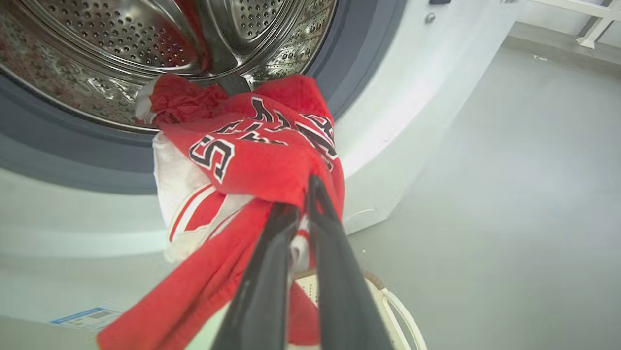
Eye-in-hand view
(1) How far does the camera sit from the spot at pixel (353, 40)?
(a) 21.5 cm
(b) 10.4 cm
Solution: a
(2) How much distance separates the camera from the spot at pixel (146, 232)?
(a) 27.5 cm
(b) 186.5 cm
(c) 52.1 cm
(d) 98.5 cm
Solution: a
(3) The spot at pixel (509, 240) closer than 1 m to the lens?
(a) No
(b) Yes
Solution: b
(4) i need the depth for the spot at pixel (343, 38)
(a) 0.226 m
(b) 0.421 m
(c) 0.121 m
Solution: a
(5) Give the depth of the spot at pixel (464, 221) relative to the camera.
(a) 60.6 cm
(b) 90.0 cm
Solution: a
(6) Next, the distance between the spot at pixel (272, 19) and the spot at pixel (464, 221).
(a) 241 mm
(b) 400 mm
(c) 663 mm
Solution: c
